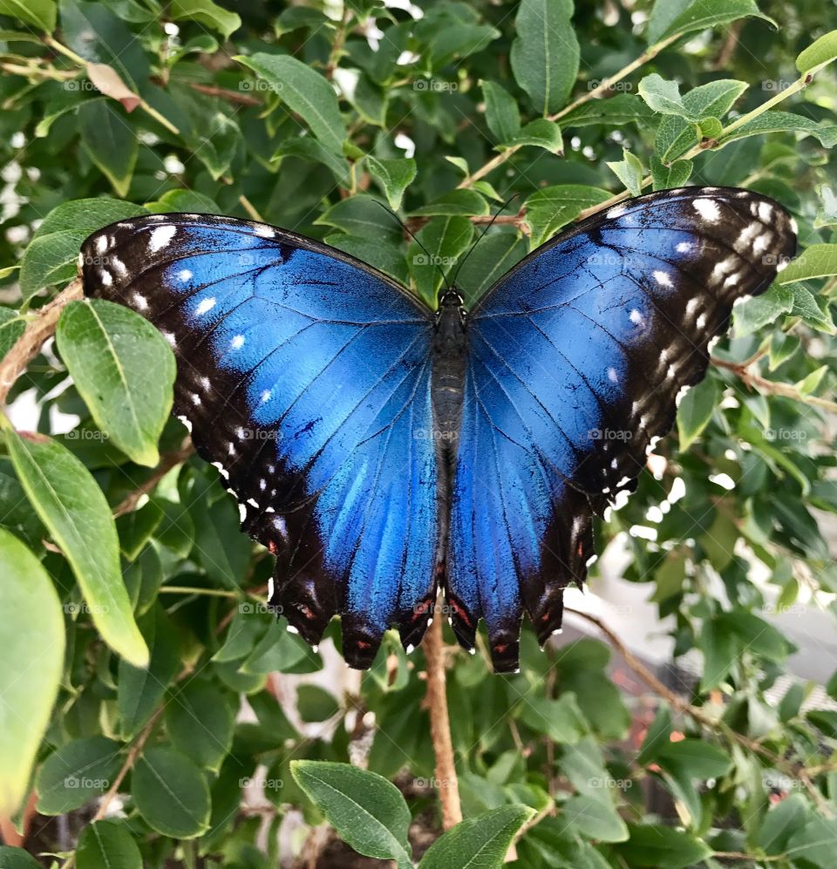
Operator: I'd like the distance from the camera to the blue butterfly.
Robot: 226 mm
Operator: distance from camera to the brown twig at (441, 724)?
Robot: 210 mm
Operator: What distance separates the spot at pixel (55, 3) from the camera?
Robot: 207 mm
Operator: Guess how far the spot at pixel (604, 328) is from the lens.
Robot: 202 mm
